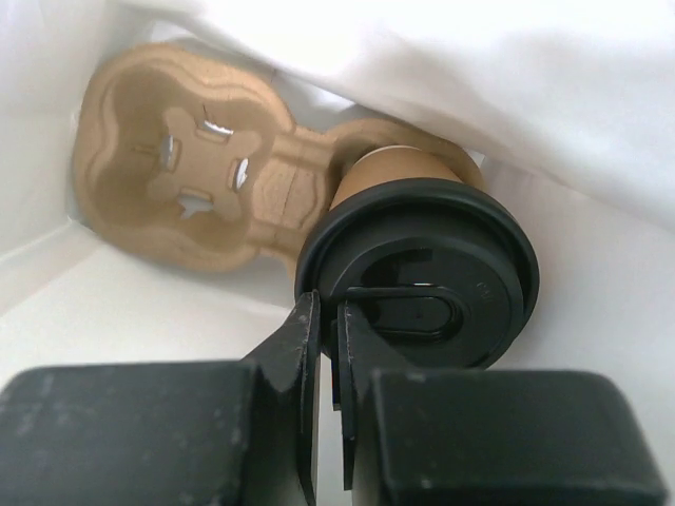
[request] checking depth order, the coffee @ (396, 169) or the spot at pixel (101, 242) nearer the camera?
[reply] the coffee @ (396, 169)
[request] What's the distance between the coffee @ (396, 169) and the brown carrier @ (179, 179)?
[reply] 0.128 m
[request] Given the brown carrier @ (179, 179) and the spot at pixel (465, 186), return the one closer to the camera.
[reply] the spot at pixel (465, 186)
